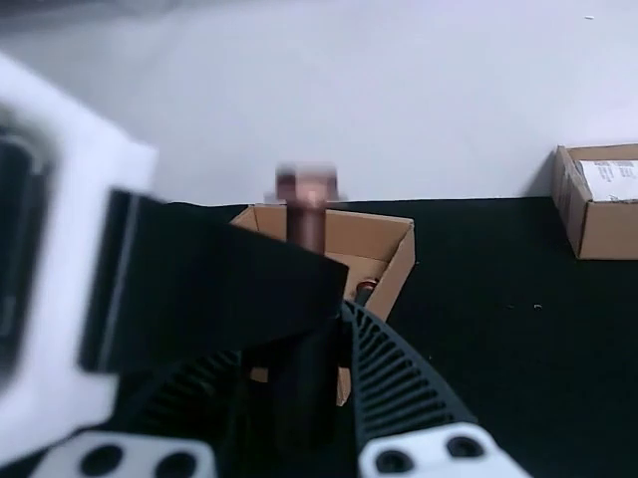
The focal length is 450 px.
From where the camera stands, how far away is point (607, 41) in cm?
37.2

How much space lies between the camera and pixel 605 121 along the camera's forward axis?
40.4 centimetres

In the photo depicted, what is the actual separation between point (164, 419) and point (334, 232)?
1.042 ft

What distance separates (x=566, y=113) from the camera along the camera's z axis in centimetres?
40.7

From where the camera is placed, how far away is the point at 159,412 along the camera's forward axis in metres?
0.085

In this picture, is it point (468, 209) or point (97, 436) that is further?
point (468, 209)

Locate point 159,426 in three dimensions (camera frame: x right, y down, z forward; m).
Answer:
(-0.031, 0.034, 0.082)

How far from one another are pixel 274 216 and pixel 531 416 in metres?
0.265

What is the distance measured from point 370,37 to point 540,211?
22.7 cm

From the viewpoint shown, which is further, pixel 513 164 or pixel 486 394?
pixel 513 164

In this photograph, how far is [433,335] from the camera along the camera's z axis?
0.307 meters

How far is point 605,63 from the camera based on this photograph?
0.381m

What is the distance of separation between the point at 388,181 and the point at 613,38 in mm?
230

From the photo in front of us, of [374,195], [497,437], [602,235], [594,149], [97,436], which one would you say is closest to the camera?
[97,436]

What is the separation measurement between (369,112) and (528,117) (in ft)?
0.485

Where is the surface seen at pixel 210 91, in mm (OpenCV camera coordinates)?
(-125, -155, 471)

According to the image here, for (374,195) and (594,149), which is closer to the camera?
(594,149)

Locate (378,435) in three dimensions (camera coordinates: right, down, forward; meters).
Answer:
(0.009, 0.036, 0.083)

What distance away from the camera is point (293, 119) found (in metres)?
0.468

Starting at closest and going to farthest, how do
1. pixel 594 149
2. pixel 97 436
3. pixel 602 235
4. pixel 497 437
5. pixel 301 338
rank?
pixel 97 436
pixel 301 338
pixel 497 437
pixel 602 235
pixel 594 149

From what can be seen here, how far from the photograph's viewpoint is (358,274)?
374mm

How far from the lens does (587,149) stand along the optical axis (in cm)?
41.3

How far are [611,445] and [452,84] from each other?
0.313 metres
